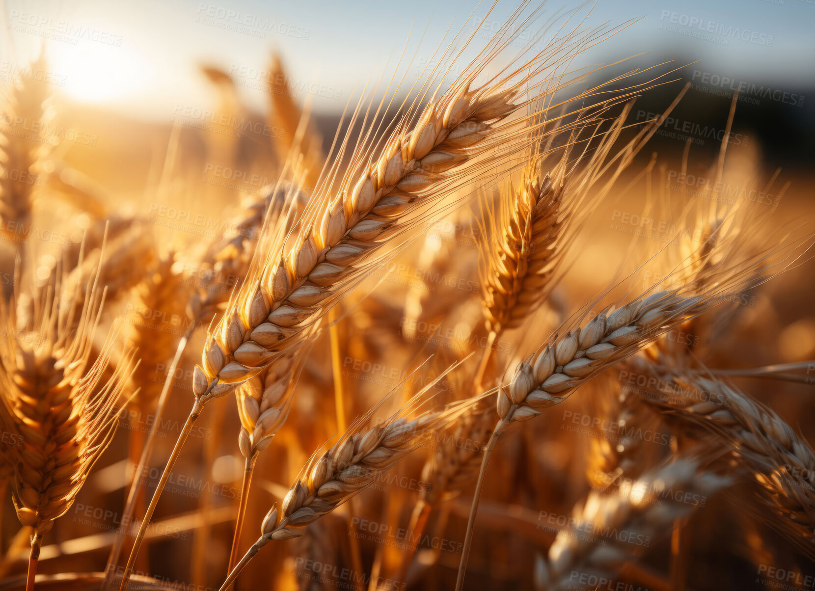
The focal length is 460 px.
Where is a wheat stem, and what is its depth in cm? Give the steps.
Pixel: (241, 509)
Endpoints: (228, 572), (252, 456)
Size in pixels = √((252 − 228)² + (572 − 456)²) = 118 px
True size ≈ 3.2 cm
Distance from the camera = focal length × true size / size in pixels = 460 × 3.2 / 118 = 12.5 cm
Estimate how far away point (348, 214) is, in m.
0.119
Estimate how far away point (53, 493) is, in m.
0.120
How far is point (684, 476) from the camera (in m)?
0.142
